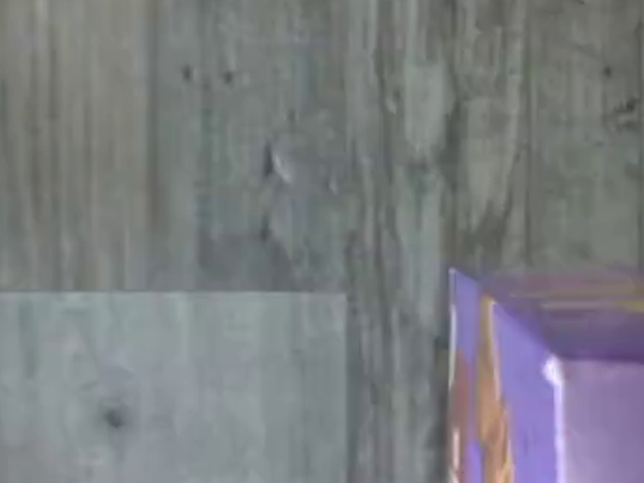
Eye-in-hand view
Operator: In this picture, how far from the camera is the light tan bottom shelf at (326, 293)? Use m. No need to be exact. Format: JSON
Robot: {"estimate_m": null}
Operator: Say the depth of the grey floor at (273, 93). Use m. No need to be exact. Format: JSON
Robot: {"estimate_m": 0.47}
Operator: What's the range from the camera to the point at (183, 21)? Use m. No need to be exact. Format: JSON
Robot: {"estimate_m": 0.47}
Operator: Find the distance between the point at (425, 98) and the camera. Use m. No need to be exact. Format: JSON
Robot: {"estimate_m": 0.46}
